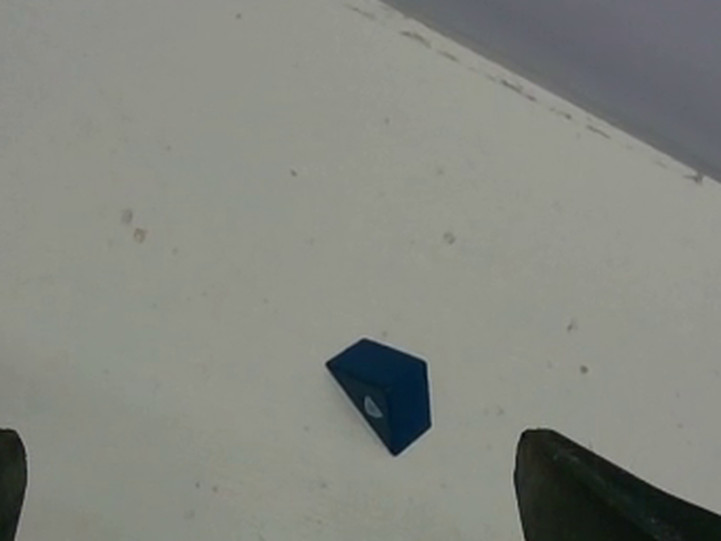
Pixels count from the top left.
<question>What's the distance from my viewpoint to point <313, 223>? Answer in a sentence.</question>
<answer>It's roughly 441 mm from the lens.</answer>
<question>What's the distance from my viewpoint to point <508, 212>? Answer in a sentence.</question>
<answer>It's roughly 512 mm from the lens.</answer>
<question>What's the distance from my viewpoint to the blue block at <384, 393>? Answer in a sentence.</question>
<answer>It's roughly 380 mm from the lens.</answer>
